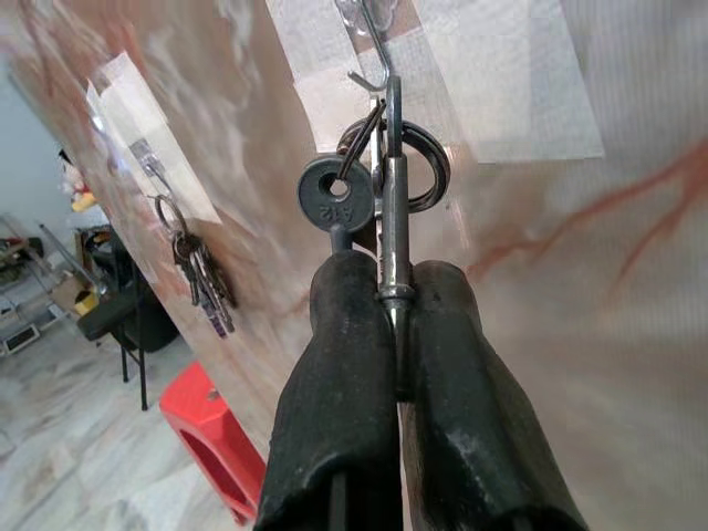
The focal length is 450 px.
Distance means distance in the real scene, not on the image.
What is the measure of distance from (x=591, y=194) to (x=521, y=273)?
33mm

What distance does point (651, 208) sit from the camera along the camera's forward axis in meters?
0.10

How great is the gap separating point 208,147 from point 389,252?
0.19 metres

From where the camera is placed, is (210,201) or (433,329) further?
(210,201)

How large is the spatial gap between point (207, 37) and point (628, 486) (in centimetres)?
23.5

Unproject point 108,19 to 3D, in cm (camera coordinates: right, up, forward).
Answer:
(-14.1, 14.1, 24.9)

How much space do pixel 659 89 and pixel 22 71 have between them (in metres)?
0.52

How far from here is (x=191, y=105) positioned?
9.23 inches

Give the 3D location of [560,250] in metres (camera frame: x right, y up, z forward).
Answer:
(0.052, 0.005, 0.115)

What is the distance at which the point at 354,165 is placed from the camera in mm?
114

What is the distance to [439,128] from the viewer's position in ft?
0.39

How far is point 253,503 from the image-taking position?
900mm

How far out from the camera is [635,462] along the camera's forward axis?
0.14 m

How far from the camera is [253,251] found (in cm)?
25.9

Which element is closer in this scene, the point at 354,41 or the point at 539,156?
the point at 539,156

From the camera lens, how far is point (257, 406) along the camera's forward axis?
1.387 ft

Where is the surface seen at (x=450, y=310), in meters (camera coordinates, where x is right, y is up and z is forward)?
(0.017, -0.008, 0.080)

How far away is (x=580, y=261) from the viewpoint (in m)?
0.11

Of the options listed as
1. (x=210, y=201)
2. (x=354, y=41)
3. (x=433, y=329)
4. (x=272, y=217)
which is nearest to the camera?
(x=433, y=329)

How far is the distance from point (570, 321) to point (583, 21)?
0.08 m

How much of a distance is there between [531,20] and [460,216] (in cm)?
5.3

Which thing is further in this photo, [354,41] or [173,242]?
[173,242]

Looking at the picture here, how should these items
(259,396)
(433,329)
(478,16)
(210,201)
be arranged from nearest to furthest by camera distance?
1. (433,329)
2. (478,16)
3. (210,201)
4. (259,396)
